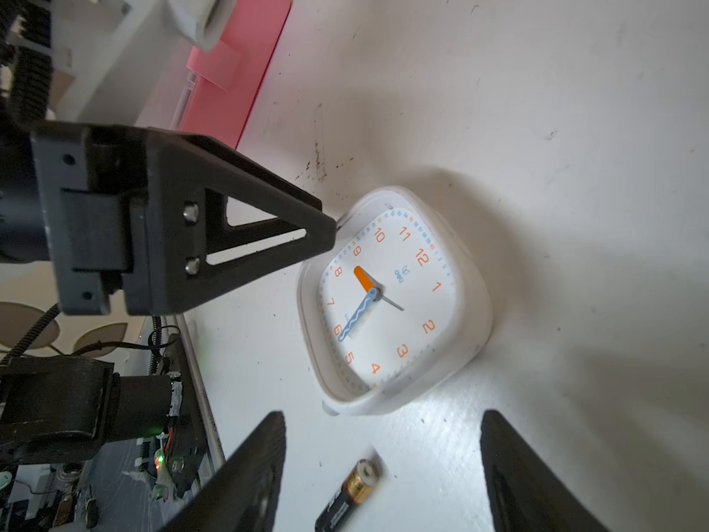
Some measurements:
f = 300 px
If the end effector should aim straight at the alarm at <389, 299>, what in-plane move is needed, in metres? right 0.005, up 0.005
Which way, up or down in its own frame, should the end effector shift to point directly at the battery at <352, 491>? down
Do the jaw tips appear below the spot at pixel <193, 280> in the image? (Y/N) Y
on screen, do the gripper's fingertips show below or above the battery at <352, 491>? above
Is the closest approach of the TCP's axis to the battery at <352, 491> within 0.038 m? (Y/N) N
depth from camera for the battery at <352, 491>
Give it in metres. 0.157
